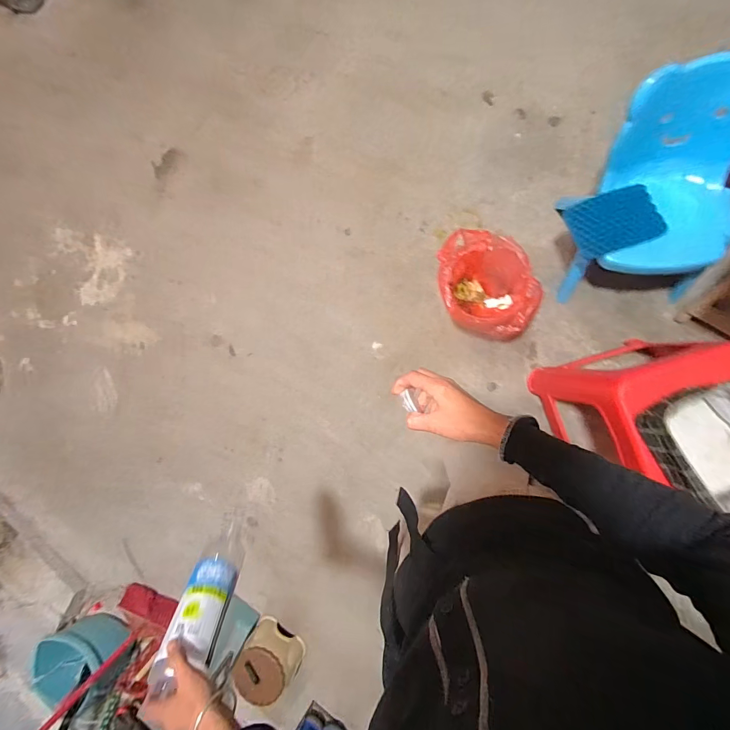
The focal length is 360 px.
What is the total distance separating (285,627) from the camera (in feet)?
4.442

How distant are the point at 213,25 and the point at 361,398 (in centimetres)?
172.5

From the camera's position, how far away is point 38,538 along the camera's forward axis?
1.561 metres

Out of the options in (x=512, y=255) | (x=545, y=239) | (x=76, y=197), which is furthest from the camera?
(x=76, y=197)

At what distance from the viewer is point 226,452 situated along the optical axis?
148.5cm

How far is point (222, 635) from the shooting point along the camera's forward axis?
4.314ft

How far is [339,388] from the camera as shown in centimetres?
139.4

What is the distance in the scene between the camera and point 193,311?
5.118 ft

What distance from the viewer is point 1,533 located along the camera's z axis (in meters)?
1.563

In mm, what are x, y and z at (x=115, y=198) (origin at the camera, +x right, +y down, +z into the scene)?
(-1072, -712, 1556)

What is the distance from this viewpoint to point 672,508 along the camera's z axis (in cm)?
30.0

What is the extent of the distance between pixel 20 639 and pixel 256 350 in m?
1.433

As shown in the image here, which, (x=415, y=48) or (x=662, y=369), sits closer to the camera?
(x=662, y=369)

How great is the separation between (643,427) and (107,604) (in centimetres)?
198.8

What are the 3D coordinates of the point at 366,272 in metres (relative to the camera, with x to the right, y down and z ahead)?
(0.005, -0.356, 1.391)

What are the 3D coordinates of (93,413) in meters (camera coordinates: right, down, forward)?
(-1.219, 0.216, 1.632)

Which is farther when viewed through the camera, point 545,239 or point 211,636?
point 545,239

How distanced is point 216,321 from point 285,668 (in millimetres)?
1323

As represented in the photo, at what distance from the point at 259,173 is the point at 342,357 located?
2.753ft

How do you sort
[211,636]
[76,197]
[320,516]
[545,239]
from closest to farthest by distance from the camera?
[211,636] → [545,239] → [320,516] → [76,197]

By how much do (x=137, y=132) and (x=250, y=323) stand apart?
1017 millimetres

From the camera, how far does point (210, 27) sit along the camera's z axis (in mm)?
1567

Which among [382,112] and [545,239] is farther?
[382,112]
